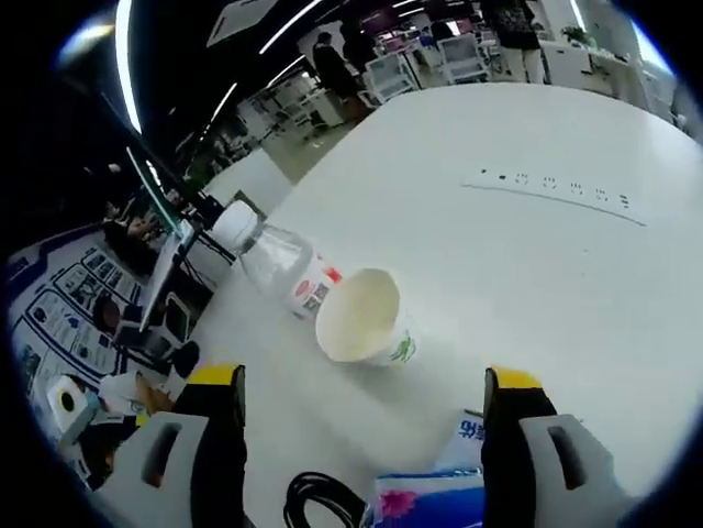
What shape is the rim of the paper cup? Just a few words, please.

Round, like a circle

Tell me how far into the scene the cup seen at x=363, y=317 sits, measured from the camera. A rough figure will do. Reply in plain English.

The camera sees the cup seen at x=363, y=317 at a depth of 164 millimeters.

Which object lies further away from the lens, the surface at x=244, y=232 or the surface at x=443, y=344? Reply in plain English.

Of the surface at x=244, y=232 and the surface at x=443, y=344, the camera is farther from the surface at x=443, y=344.

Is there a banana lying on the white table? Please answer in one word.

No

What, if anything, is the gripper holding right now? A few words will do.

Nothing, it's empty

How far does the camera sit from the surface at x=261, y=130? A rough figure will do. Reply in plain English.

The camera sees the surface at x=261, y=130 at a depth of 4079 millimeters.

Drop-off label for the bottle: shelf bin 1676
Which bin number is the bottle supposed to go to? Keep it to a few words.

Bin 1676

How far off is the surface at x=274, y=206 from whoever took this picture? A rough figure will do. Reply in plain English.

The surface at x=274, y=206 sits 1919 millimeters from the camera.

